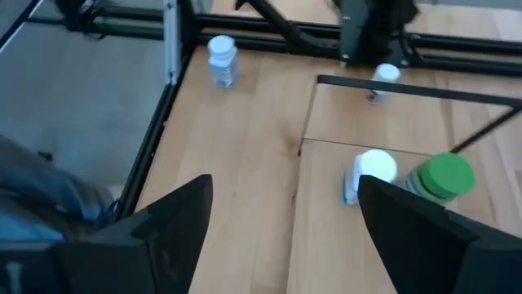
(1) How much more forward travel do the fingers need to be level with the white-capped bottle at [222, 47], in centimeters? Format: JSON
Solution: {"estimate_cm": 36.7}
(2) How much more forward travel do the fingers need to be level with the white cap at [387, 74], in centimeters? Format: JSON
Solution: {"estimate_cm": 33.6}
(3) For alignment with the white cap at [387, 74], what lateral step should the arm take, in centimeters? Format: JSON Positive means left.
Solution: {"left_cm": -19.1}
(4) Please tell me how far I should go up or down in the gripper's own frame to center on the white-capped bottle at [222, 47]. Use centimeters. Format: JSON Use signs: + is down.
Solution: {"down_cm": -5.5}
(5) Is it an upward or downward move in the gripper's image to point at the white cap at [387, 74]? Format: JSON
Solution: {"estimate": "up"}
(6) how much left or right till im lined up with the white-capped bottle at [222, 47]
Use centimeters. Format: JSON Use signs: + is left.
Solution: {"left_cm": 7.3}
